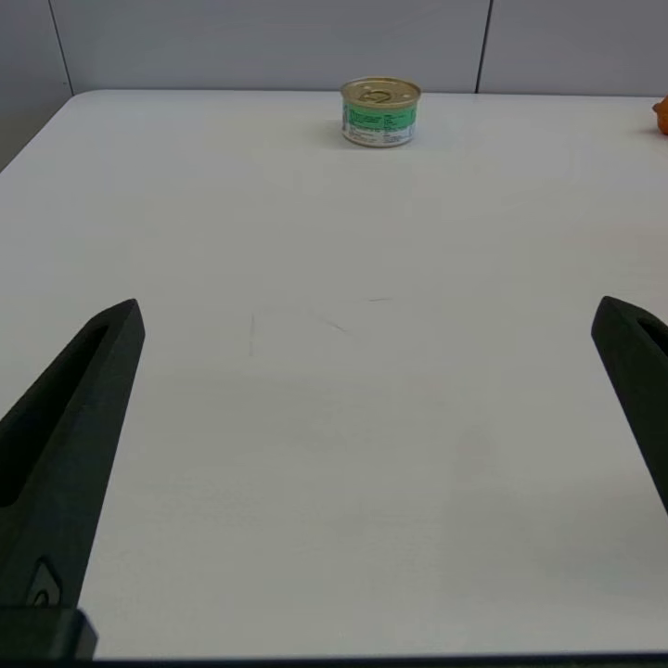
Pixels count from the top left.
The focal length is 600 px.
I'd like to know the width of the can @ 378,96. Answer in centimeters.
5.9 centimeters.

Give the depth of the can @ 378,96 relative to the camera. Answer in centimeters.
48.1 centimeters.

